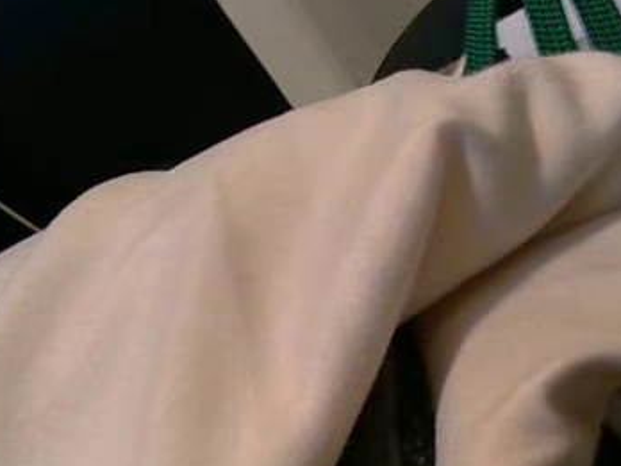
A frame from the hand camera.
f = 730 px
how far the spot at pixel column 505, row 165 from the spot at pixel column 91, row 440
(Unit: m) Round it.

0.06 m

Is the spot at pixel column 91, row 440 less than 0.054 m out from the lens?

no

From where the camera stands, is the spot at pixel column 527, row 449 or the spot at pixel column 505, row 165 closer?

the spot at pixel column 527, row 449

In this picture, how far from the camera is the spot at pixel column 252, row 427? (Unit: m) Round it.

0.07 m

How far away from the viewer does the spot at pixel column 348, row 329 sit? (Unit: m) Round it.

0.07 m

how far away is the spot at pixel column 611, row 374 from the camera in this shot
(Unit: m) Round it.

0.07 m

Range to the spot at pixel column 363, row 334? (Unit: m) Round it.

0.07 m

